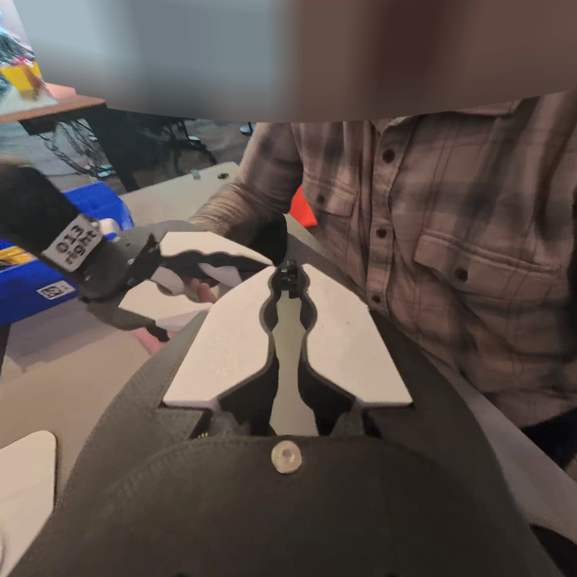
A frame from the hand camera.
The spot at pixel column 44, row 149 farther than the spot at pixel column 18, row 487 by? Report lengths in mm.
2724
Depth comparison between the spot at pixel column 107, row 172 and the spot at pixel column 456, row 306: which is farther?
spot at pixel column 107, row 172
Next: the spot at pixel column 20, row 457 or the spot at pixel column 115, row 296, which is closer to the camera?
spot at pixel column 115, row 296
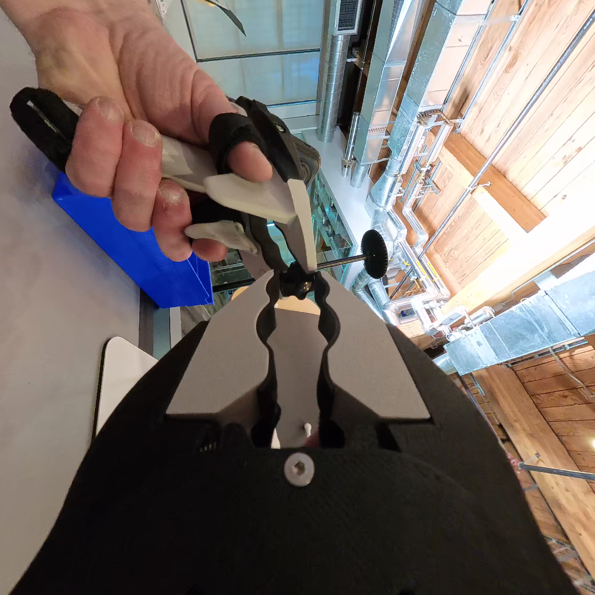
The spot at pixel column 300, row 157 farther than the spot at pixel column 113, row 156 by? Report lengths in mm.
108
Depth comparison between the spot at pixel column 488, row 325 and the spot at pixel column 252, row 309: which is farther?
spot at pixel column 488, row 325
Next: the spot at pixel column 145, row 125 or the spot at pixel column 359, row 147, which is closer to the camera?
spot at pixel column 145, row 125
